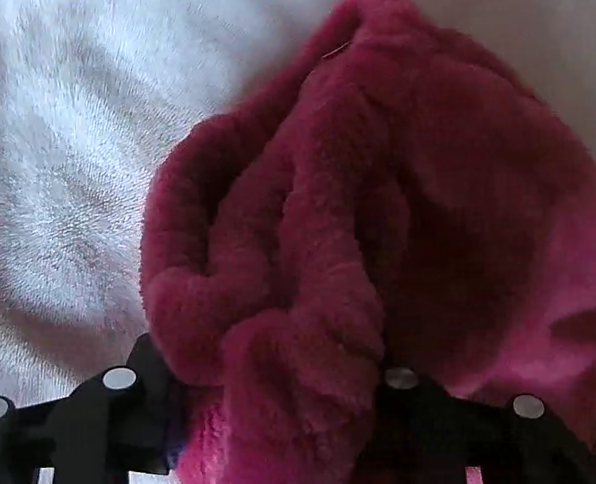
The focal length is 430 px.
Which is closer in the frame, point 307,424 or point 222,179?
point 307,424

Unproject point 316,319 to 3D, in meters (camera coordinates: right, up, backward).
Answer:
(0.004, -0.014, -0.078)

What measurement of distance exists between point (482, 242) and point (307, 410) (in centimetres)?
7.8

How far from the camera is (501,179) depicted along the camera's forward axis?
121 mm

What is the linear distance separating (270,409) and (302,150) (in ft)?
0.180

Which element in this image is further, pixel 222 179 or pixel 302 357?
pixel 222 179

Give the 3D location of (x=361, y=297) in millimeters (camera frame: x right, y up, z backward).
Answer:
(12, -11, -81)

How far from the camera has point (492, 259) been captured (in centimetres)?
12.1

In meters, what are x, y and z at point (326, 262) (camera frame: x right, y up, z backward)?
(0.006, -0.004, -0.084)

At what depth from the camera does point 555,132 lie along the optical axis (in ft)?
0.401

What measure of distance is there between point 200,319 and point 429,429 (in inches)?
1.84

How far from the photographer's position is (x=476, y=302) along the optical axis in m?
0.122

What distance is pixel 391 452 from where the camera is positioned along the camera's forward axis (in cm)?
7.6

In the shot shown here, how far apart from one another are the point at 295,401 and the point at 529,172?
0.339 feet

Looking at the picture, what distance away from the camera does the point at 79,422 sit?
63 mm

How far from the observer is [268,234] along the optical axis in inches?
3.70

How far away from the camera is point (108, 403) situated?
6.9 centimetres

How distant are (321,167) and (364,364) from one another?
42 mm

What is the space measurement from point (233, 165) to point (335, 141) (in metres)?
0.030

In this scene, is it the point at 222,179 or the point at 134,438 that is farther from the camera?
the point at 222,179

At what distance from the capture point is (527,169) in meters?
0.123
